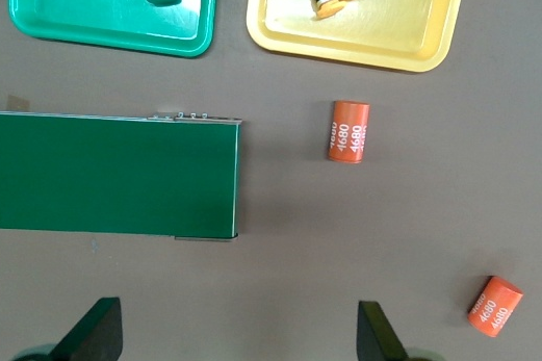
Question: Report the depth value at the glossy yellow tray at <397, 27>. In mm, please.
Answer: It's roughly 540 mm from the lens.

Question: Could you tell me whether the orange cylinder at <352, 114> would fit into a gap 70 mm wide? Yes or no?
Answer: Yes.

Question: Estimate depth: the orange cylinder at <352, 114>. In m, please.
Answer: Maybe 0.531 m.

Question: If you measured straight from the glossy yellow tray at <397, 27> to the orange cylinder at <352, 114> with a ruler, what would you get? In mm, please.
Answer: That's roughly 135 mm.

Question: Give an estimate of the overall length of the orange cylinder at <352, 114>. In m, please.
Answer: Maybe 0.080 m.

